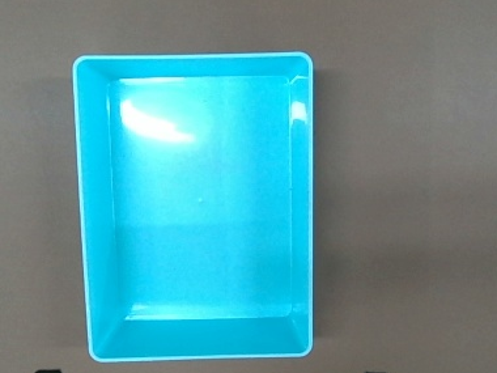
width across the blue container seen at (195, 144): 10 inches
